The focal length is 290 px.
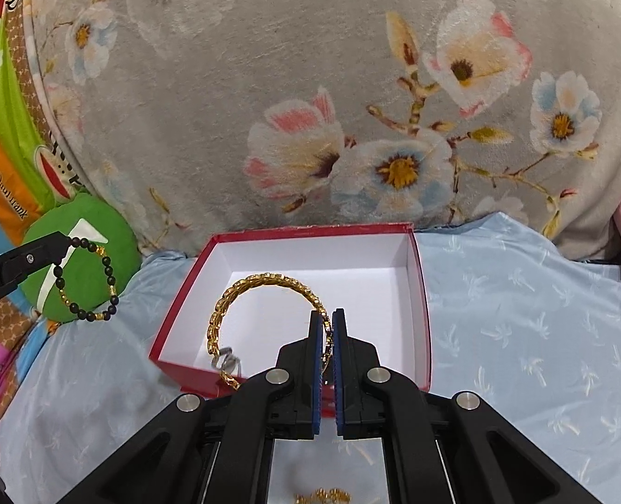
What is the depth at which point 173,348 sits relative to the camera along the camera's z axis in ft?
1.152

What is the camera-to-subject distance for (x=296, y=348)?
97mm

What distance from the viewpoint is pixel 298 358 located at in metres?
0.091

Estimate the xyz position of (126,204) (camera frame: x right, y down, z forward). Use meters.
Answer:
(-0.443, -0.110, 0.577)

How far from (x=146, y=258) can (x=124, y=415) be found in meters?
0.442

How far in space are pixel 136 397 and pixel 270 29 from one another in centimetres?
56.9

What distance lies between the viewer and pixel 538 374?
267mm

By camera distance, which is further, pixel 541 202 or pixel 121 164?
pixel 121 164

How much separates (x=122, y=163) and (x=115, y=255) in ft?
0.774

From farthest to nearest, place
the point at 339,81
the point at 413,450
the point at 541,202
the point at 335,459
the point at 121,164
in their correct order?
the point at 121,164 > the point at 541,202 > the point at 339,81 > the point at 335,459 > the point at 413,450

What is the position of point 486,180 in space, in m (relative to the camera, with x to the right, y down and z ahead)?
(0.305, -0.125, 0.421)

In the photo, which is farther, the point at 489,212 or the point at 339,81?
the point at 489,212

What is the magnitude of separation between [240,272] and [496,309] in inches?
17.55

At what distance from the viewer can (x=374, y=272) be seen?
0.461m

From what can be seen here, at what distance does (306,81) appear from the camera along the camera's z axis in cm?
35.0

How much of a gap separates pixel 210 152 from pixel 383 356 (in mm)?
423

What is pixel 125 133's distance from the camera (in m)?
0.436

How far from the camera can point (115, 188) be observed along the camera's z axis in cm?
54.8

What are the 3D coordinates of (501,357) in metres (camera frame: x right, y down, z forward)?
(0.259, 0.147, 0.310)

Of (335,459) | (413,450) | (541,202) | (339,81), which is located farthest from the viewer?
(541,202)

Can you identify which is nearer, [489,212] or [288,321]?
[288,321]

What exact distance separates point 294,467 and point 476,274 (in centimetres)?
39.0

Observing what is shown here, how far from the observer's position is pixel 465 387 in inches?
11.50
